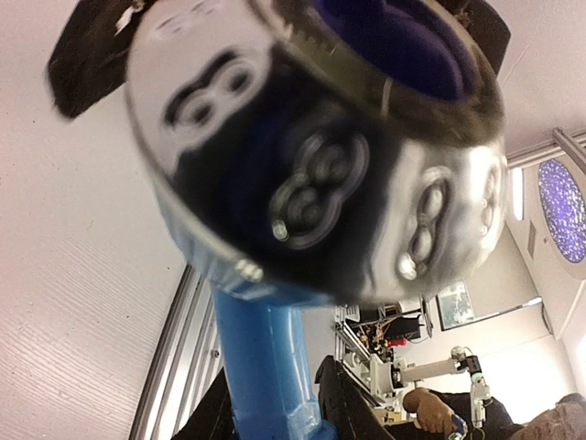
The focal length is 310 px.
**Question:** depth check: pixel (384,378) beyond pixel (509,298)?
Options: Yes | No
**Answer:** No

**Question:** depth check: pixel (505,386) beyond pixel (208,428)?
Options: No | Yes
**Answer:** Yes

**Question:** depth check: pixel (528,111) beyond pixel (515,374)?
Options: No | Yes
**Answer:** No

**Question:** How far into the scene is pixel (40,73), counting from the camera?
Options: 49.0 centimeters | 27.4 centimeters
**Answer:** 27.4 centimeters

